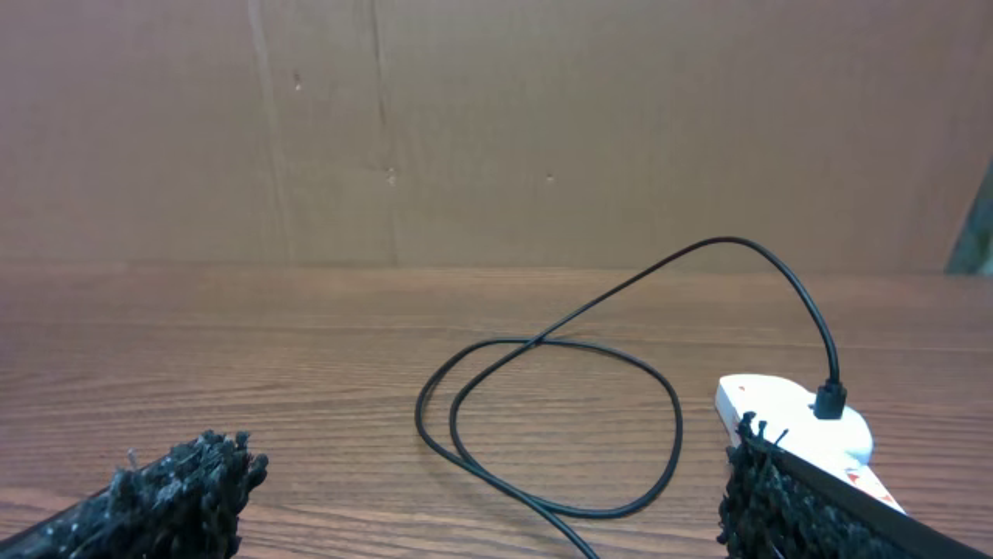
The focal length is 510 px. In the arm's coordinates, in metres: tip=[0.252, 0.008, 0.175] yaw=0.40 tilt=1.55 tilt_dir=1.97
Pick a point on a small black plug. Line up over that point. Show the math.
Small black plug: at (829, 404)
Where the gripper would land: below the image
Error right in the image: about 0.191 m
Error up in the image: about 0.158 m
Image right, in the arm's axes = (cos(yaw), sin(yaw)) = (cos(0.40), sin(0.40)) = (0.921, 0.389)
Image up, in the arm's axes = (-sin(yaw), cos(yaw)) = (-0.389, 0.921)
Move = error right * image right + error up * image up = 0.191 * (0.921, 0.389) + 0.158 * (-0.389, 0.921) = (0.114, 0.220) m
Goal = tip + move = (0.252, 0.008) + (0.114, 0.220) = (0.366, 0.228) m
Distance to move = sqrt(0.114^2 + 0.220^2) = 0.248 m
Lined up before moving (within 0.02 m)? 0.248 >= 0.02, so no
